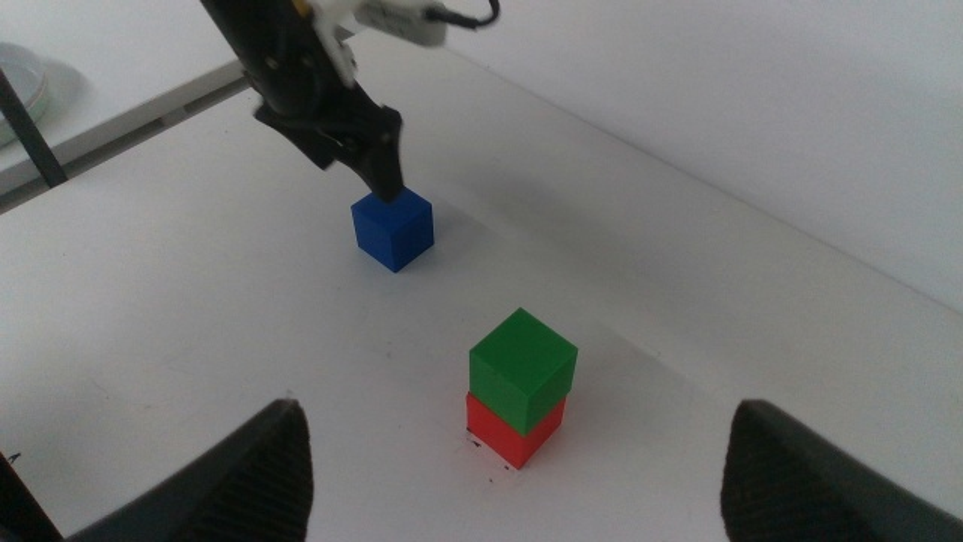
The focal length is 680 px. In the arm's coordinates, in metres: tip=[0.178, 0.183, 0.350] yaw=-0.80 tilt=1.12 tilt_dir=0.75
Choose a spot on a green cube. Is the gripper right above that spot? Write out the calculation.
Green cube: at (524, 363)
Going straight down, the gripper lands: below the picture
Offset right in the picture ≈ 0.028 m
Offset up in the picture ≈ 0.191 m
Picture right, in the arm's axes = (cos(yaw), sin(yaw)) = (cos(-0.80), sin(-0.80)) = (0.697, -0.717)
Picture up, in the arm's axes = (-sin(yaw), cos(yaw)) = (0.717, 0.697)
Move = offset right · picture right + offset up · picture up = 0.028 · (0.697, -0.717) + 0.191 · (0.717, 0.697) = (0.156, 0.113) m
Target = tip + move = (0.178, 0.183) + (0.156, 0.113) = (0.334, 0.296) m
Distance to move = √(0.156² + 0.113²) = 0.193 m
Lined up (within 0.02 m)? 0.193 ≥ 0.02, so no
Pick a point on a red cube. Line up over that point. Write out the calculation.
Red cube: at (509, 434)
Going straight down, the gripper lands: below the picture
Offset right in the picture ≈ 0.022 m
Offset up in the picture ≈ 0.178 m
Picture right, in the arm's axes = (cos(yaw), sin(yaw)) = (cos(-0.80), sin(-0.80)) = (0.697, -0.717)
Picture up, in the arm's axes = (-sin(yaw), cos(yaw)) = (0.717, 0.697)
Move = offset right · picture right + offset up · picture up = 0.022 · (0.697, -0.717) + 0.178 · (0.717, 0.697) = (0.143, 0.108) m
Target = tip + move = (0.178, 0.183) + (0.143, 0.108) = (0.321, 0.291) m
Distance to move = √(0.143² + 0.108²) = 0.179 m
Lined up already (within 0.02 m)? 0.179 ≥ 0.02, so no
